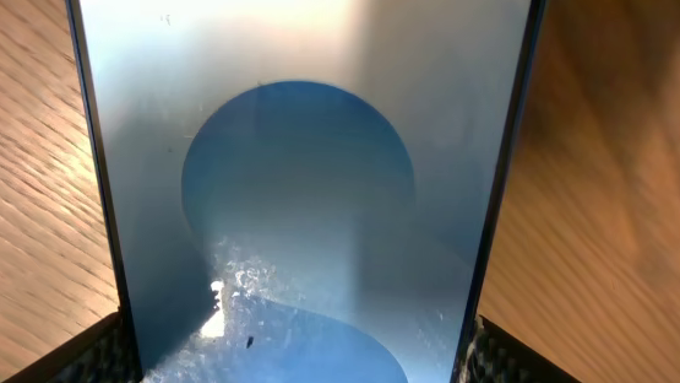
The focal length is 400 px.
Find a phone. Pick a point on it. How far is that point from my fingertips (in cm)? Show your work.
Where the fingertips would meet: at (295, 338), depth ≈ 9.5 cm
Phone: at (303, 98), depth ≈ 7.0 cm
Forward = object depth − fingertip depth = 7.0 − 9.5 = -2.5 cm
Right of the fingertips ≈ 0.2 cm
Down from the fingertips ≈ -5.1 cm
Distance = √(forward² + right² + down²) = √((-2.5)² + 0.2² + (-5.1)²) = 5.7 cm
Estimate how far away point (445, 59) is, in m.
0.068
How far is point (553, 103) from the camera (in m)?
0.116
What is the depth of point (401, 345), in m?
0.086
